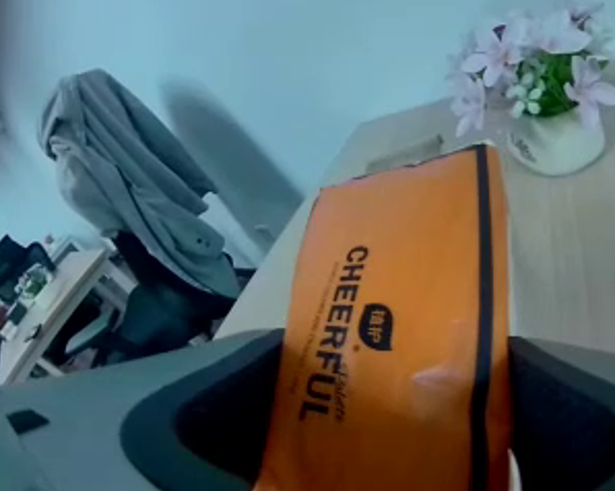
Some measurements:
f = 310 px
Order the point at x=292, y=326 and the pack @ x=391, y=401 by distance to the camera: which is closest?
the pack @ x=391, y=401
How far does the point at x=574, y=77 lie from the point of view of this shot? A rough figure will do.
176 mm
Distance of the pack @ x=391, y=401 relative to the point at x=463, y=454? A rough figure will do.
22 mm
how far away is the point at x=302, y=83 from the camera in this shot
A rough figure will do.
739 mm
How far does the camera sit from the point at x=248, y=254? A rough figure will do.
1645 mm
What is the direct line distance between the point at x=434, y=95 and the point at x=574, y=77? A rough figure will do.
443 mm
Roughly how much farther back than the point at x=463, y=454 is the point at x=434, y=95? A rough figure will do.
514 mm
